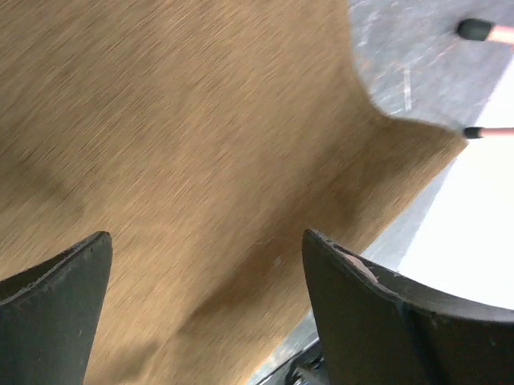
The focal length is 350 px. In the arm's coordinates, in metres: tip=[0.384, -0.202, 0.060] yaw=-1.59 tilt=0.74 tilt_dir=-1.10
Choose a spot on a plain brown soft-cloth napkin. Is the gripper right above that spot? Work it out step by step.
Plain brown soft-cloth napkin: pixel (167, 122)
Spot straight below the gripper: (149, 192)
Error right in the picture ~ 0.013 m
Error up in the picture ~ 0.035 m
Picture right, in the arm's axes = (cos(yaw), sin(yaw)) = (cos(-1.59), sin(-1.59)) = (-0.019, -1.000)
Picture up, in the arm's axes = (-sin(yaw), cos(yaw)) = (1.000, -0.019)
Move = error right * picture right + error up * picture up = 0.013 * (-0.019, -1.000) + 0.035 * (1.000, -0.019) = (0.035, -0.014) m
Goal = tip + move = (0.384, -0.202) + (0.035, -0.014) = (0.419, -0.216) m
Distance to move = sqrt(0.035**2 + (-0.014)**2) = 0.038 m
Lined up (within 0.02 m)? 0.038 >= 0.02, so no
